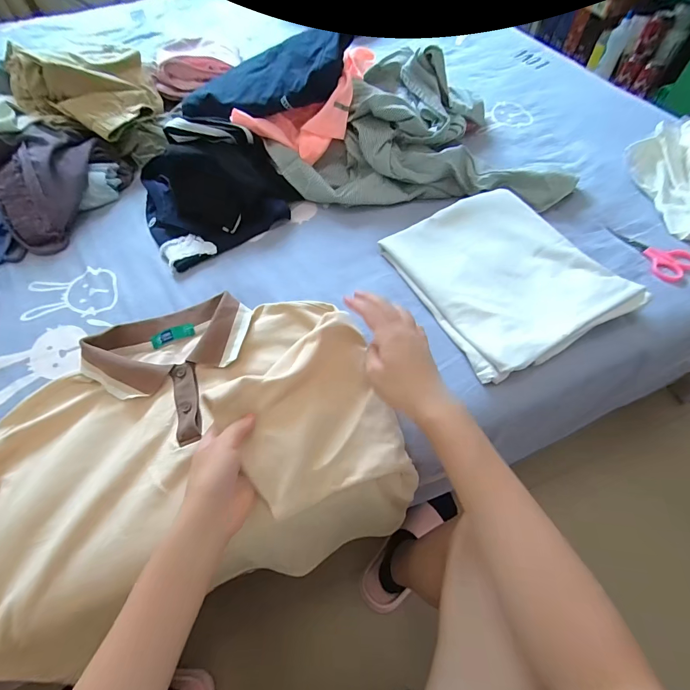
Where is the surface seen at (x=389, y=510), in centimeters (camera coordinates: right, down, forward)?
(5.5, 20.8, 46.1)

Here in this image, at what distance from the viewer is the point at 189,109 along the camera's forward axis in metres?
0.582

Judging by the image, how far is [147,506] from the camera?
1.177ft

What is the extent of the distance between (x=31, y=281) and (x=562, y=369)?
28.39 inches

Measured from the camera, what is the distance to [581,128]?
2.125 feet

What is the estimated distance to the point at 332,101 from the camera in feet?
1.804

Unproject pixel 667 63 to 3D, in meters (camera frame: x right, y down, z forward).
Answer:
(1.019, -0.892, 1.165)

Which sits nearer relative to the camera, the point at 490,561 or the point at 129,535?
the point at 490,561

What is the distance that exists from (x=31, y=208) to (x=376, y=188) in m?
0.507

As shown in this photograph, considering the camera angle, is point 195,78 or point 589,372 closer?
point 589,372

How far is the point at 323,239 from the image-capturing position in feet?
1.776

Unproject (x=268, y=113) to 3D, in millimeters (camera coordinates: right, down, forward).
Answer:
(-119, -360, 573)

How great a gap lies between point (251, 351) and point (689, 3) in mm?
1609

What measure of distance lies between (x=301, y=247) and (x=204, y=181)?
16.9 centimetres

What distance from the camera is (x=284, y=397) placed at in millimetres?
369

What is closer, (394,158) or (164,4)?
(394,158)

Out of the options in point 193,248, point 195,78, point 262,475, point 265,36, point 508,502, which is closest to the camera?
point 508,502

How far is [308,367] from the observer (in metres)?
0.382

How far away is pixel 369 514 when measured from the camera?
0.449 metres

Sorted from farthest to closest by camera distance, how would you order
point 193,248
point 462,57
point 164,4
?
point 164,4
point 462,57
point 193,248

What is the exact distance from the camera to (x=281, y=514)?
0.348 m

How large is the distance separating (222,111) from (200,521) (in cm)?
58.3

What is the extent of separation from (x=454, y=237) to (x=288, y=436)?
34.3 centimetres
